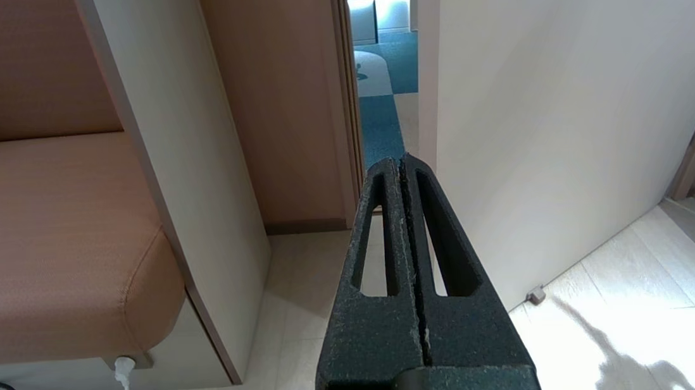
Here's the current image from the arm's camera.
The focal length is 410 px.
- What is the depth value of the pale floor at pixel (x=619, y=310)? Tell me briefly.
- 37.3 inches or so.
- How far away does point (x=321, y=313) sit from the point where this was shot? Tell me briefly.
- Its depth is about 41.2 inches.
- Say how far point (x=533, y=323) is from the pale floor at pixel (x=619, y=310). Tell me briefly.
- Estimated: 8.3 inches.
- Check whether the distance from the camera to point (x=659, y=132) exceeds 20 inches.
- Yes
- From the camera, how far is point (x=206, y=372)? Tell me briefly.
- Roughly 34.8 inches.
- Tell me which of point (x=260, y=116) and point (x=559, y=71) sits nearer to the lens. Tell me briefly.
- The closer one is point (x=559, y=71).
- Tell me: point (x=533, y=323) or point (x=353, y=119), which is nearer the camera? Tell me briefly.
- It's point (x=533, y=323).
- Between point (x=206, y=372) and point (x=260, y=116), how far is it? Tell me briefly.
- I get 24.3 inches.
